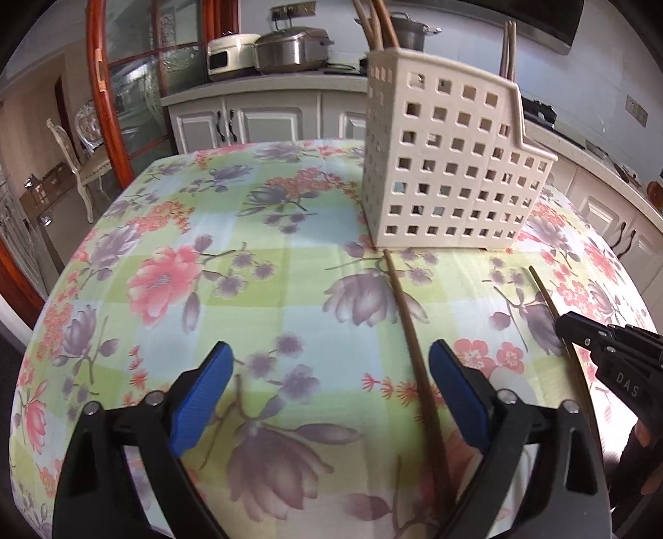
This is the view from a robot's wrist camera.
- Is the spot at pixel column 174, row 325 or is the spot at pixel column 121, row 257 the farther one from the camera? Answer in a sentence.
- Between the spot at pixel column 174, row 325 and the spot at pixel column 121, row 257, the more distant from the lens is the spot at pixel column 121, row 257.
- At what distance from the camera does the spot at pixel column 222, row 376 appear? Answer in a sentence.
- The scene depth at the spot at pixel column 222, row 376 is 97 millimeters.
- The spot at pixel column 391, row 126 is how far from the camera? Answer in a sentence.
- From the viewpoint of this photo, the spot at pixel column 391, row 126 is 131 millimeters away.
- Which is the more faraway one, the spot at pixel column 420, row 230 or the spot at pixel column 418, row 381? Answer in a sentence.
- Between the spot at pixel column 418, row 381 and the spot at pixel column 420, row 230, the one that lies farther from the camera is the spot at pixel column 420, row 230.
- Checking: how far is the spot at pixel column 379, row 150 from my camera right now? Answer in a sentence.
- Seen from the camera, the spot at pixel column 379, row 150 lies at a depth of 165 millimeters.
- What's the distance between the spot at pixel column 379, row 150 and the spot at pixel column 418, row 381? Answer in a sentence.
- The spot at pixel column 418, row 381 lies at a distance from the spot at pixel column 379, row 150 of about 151 millimeters.
